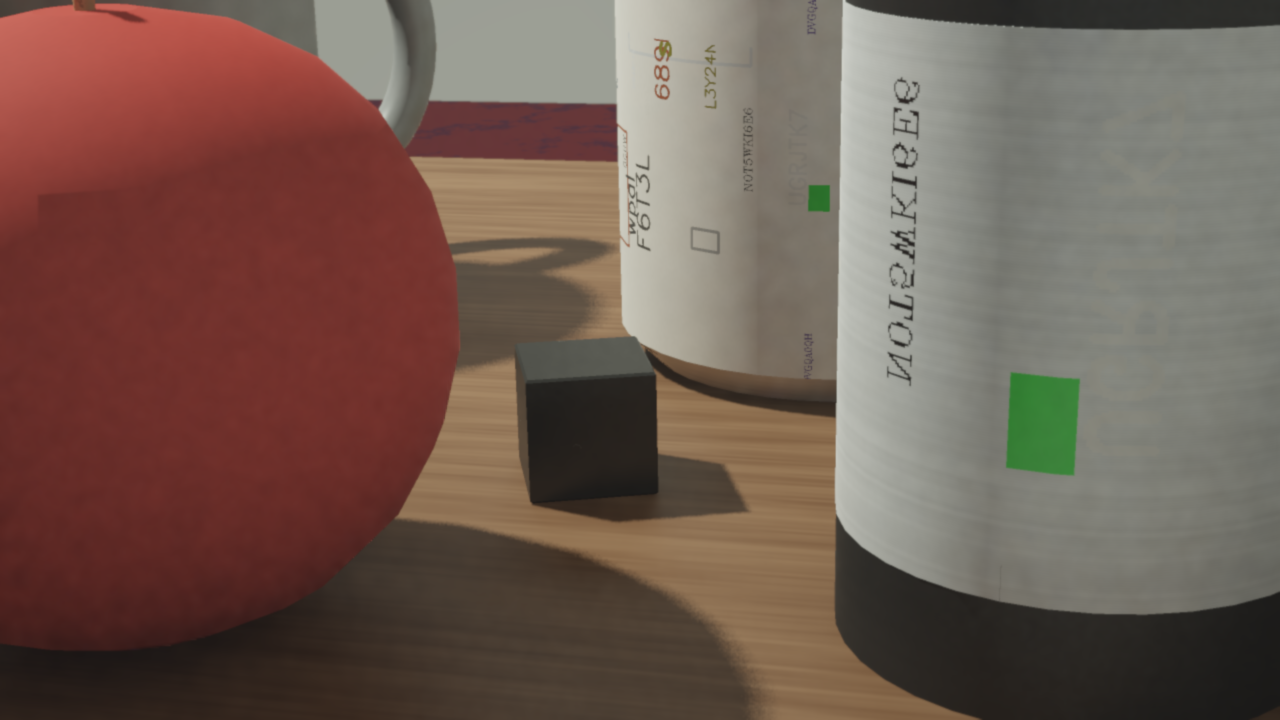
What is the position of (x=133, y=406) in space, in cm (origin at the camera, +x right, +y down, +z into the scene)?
(-5.2, 0.5, 18.0)

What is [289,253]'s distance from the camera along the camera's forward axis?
18.7 centimetres

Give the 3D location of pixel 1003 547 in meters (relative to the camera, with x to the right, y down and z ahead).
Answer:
(0.039, 0.020, 0.190)

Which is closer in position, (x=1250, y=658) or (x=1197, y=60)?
(x=1197, y=60)

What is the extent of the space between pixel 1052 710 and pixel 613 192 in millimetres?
290

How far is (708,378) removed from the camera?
1.012 ft

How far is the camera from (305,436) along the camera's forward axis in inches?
7.50

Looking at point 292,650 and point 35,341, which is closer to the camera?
point 35,341

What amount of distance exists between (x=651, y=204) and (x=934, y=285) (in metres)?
0.122

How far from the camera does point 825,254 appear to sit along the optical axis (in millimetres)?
288

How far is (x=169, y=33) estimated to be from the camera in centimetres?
19.9

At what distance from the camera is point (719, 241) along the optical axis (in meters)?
0.294

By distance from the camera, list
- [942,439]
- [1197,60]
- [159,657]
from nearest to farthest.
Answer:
1. [1197,60]
2. [942,439]
3. [159,657]

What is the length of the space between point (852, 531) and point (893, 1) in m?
0.063

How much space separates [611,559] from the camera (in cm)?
24.1

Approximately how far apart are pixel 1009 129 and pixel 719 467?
107mm

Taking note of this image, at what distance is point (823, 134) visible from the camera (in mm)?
282
